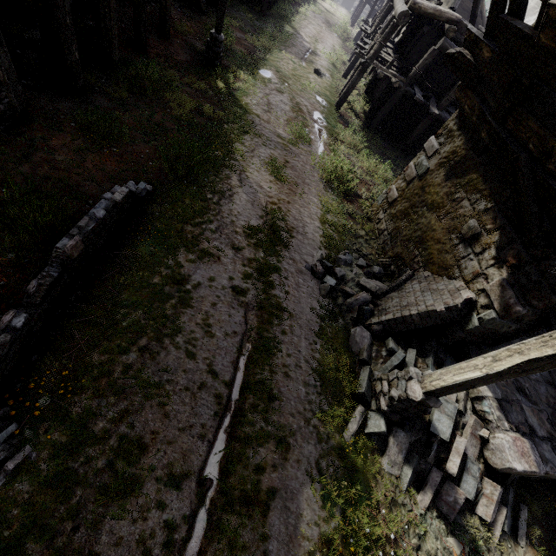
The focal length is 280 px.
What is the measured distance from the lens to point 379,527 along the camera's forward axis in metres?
4.21

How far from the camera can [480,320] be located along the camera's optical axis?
216 inches

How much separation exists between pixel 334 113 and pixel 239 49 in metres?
6.20

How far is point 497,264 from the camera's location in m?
5.54

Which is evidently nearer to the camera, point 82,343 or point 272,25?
point 82,343

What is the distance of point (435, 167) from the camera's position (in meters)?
7.92

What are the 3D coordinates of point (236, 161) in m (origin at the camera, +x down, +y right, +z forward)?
(-3.64, -1.29, 8.66)

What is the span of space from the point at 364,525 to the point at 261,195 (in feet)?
24.4

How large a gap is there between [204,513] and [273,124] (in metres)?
12.2

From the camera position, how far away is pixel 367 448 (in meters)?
4.90

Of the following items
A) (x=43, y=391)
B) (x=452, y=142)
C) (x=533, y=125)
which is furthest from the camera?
(x=452, y=142)

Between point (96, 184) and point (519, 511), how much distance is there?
10576mm

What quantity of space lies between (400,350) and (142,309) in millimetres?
5320

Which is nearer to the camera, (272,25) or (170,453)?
(170,453)

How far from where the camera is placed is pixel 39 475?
3080mm

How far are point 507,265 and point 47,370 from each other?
783 centimetres

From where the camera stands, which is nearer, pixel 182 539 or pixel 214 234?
pixel 182 539

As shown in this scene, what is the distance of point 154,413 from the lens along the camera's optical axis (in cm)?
381

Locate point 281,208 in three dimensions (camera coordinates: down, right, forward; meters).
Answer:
(-1.97, 0.11, 7.93)

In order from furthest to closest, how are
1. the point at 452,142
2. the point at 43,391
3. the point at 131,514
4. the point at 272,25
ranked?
the point at 272,25
the point at 452,142
the point at 43,391
the point at 131,514

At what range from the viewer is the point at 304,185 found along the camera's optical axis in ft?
31.2

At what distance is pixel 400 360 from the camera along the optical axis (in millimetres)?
5680

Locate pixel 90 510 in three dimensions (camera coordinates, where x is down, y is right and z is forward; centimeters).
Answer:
(254, -204, 303)
